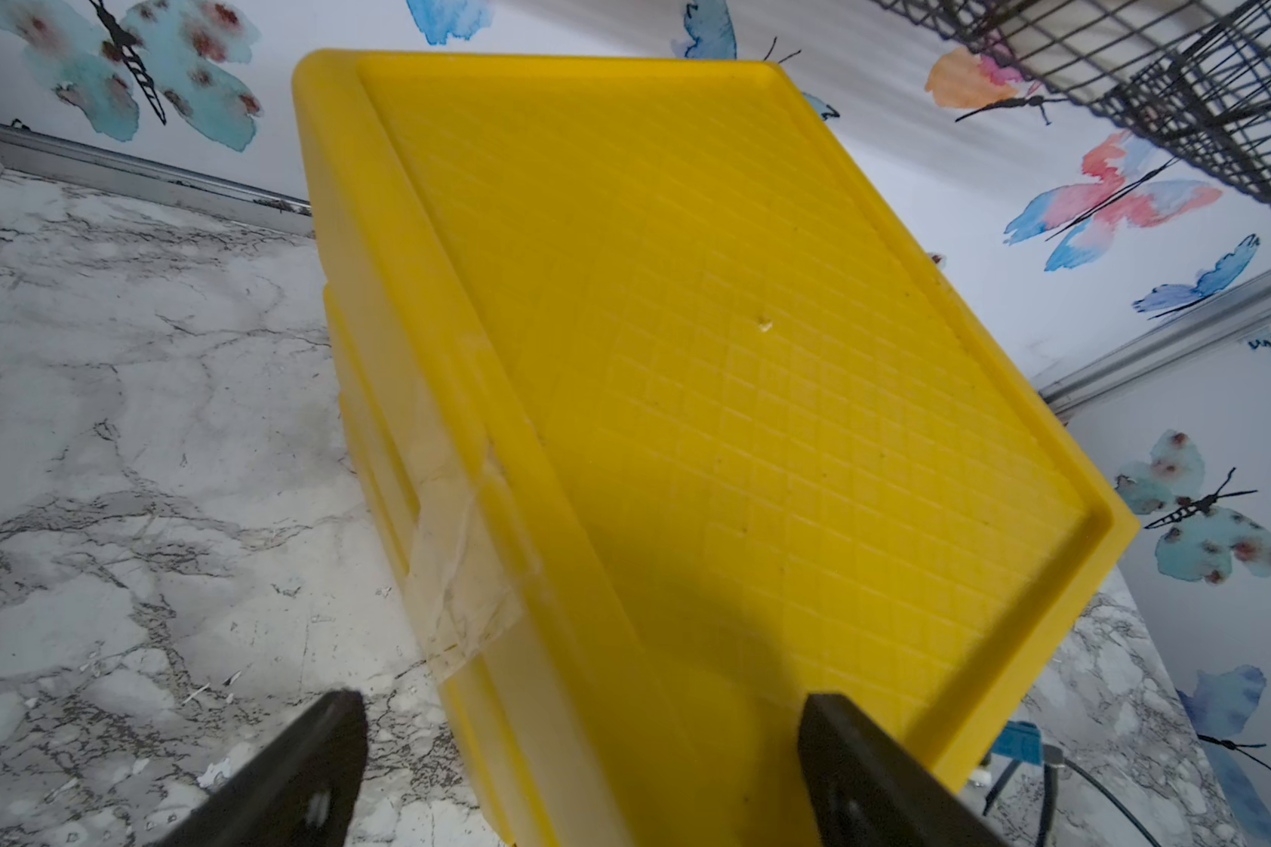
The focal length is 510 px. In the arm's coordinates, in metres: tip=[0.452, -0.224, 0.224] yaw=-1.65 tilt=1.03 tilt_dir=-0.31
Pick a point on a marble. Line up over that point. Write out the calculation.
Marble: pixel (123, 579)
Going straight down, the gripper lands at: (571, 718)
Offset right in the picture ≈ -0.159 m
Offset up in the picture ≈ 0.061 m
Picture right, in the arm's axes = (cos(yaw), sin(yaw)) = (cos(-1.65), sin(-1.65)) = (-0.079, -0.997)
Picture up, in the arm's axes = (-sin(yaw), cos(yaw)) = (0.997, -0.079)
Move = offset right × picture right + offset up × picture up = -0.159 × (-0.079, -0.997) + 0.061 × (0.997, -0.079) = (0.073, 0.154) m
Target = tip + move = (0.452, -0.224) + (0.073, 0.154) = (0.525, -0.070) m
Length of the move = √(0.073² + 0.154²) = 0.170 m
Lined up to begin with (within 0.02 m)? 0.170 ≥ 0.02, so no
